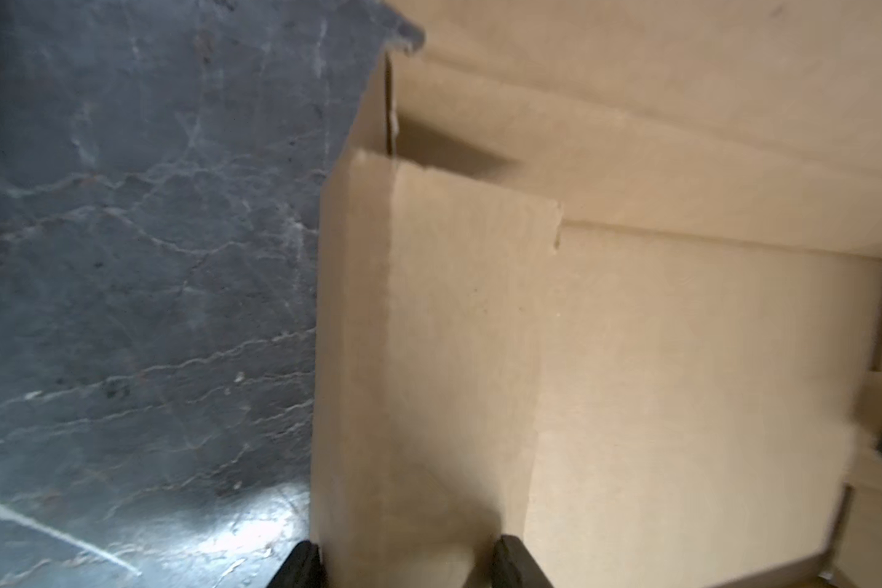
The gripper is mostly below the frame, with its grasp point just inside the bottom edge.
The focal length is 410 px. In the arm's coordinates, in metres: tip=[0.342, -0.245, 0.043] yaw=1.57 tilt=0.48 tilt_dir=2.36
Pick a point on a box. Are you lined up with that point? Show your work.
Box: at (639, 421)
Where the gripper would land: (404, 571)
Gap right in the picture ≈ 0.099 m
Gap up in the picture ≈ 0.013 m
Picture right, in the arm's axes = (cos(yaw), sin(yaw)) = (cos(1.57), sin(1.57)) = (0.001, 1.000)
Picture up, in the arm's axes = (-sin(yaw), cos(yaw)) = (-1.000, 0.001)
Move = gap right × picture right + gap up × picture up = 0.099 × (0.001, 1.000) + 0.013 × (-1.000, 0.001) = (-0.013, 0.099) m
Goal = tip + move = (0.342, -0.245) + (-0.013, 0.099) = (0.329, -0.146) m
Length of the move = √((-0.013)² + 0.099²) = 0.100 m
Lined up (within 0.02 m)? 0.100 ≥ 0.02, so no
